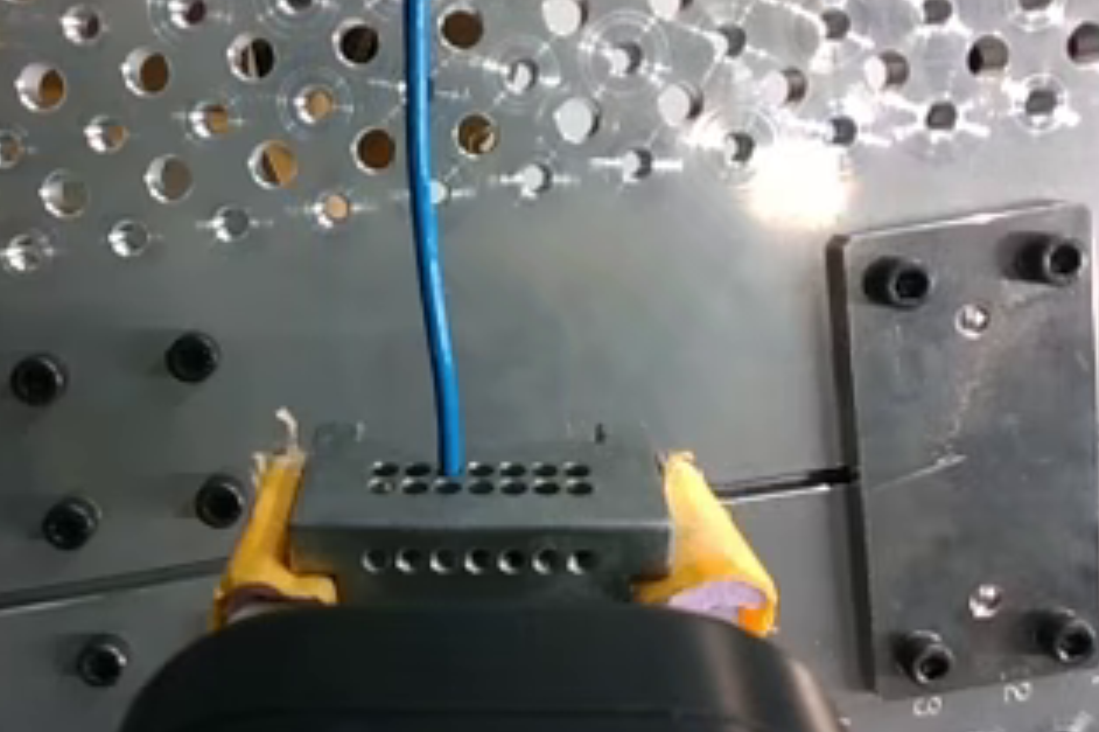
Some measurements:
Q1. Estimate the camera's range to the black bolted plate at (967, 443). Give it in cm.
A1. I'd say 21.7 centimeters.

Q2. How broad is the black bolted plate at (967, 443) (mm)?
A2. It measures about 51 millimeters.

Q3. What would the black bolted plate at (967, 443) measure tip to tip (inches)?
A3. I'd put the black bolted plate at (967, 443) at 4.0 inches.

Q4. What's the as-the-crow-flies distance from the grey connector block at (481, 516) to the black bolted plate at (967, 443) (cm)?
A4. About 14.7 centimeters, straight-line.

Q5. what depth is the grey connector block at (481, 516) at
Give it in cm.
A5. The depth is 11.0 centimeters.

